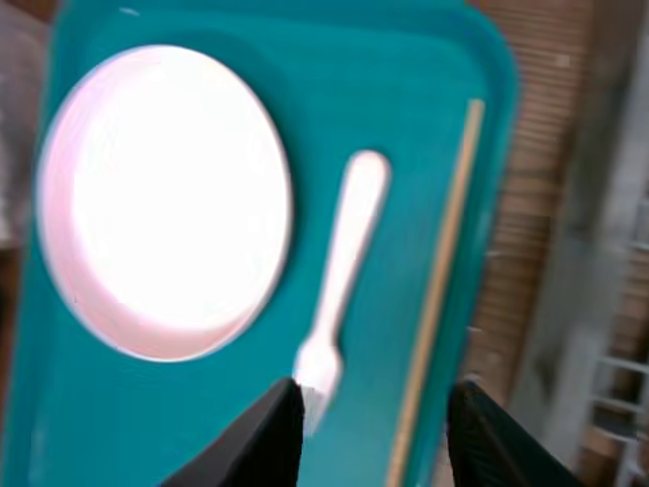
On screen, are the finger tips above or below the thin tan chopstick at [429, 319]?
Below.
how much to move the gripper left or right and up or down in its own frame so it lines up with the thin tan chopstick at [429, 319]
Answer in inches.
Right 1.1in, down 2.4in.
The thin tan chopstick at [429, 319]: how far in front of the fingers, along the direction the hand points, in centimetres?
12.1cm.
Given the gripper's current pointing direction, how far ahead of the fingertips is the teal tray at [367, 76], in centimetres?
18.2cm.
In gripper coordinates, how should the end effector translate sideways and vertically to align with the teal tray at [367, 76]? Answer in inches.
Left 0.2in, up 2.1in.
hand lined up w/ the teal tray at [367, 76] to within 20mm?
No.
